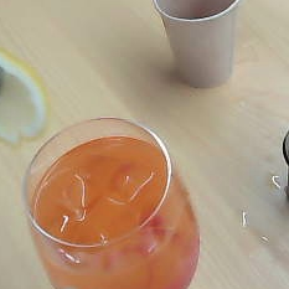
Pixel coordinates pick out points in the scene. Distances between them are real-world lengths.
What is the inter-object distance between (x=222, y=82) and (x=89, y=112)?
12.7 centimetres

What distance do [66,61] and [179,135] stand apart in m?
0.157

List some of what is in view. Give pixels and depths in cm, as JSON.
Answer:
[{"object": "goblet", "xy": [107, 196], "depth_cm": 25.2}, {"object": "slice", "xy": [9, 98], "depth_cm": 21.8}]

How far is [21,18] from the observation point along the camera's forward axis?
0.630 m

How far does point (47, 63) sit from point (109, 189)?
0.349 meters

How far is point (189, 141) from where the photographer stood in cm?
49.0

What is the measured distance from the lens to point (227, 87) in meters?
0.521

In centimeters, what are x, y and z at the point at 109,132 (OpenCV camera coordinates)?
(-1.6, -0.6, 26.3)

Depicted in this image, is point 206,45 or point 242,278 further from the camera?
point 206,45

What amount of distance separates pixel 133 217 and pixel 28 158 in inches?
11.10

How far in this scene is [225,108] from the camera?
0.506 metres

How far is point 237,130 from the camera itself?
0.490 meters

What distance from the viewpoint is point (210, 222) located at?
44.2 cm

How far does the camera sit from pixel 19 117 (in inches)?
8.76

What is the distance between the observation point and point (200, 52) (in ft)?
1.584

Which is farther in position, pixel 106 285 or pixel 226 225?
pixel 226 225

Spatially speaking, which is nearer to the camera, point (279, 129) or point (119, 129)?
point (119, 129)

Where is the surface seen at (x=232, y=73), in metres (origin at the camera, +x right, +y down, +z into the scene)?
(0.083, -0.067, 0.529)
